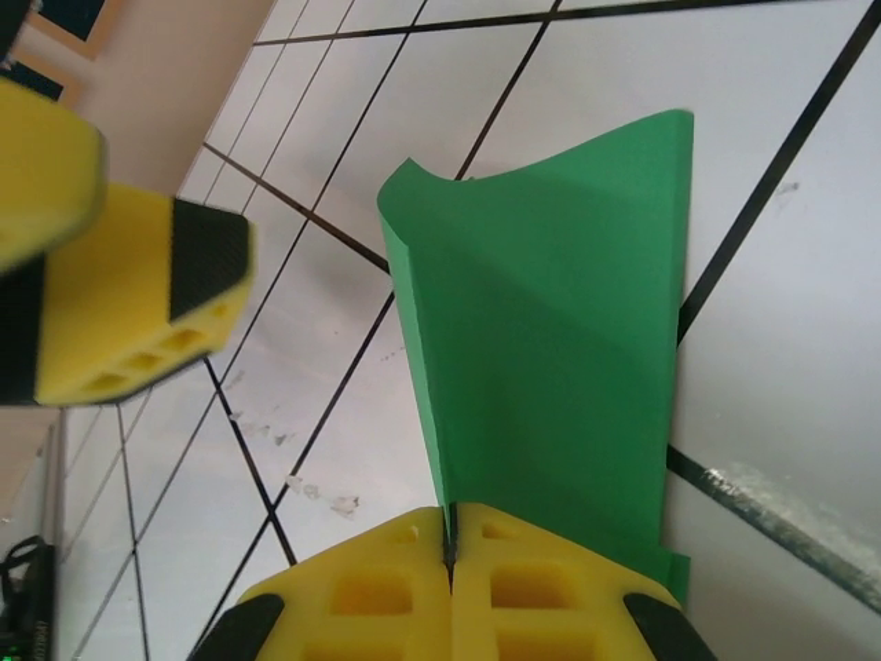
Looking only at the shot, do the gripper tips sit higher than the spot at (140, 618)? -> yes
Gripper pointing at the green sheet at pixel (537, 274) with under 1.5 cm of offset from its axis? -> no
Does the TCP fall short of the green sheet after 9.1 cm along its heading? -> no
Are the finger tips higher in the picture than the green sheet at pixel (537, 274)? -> no
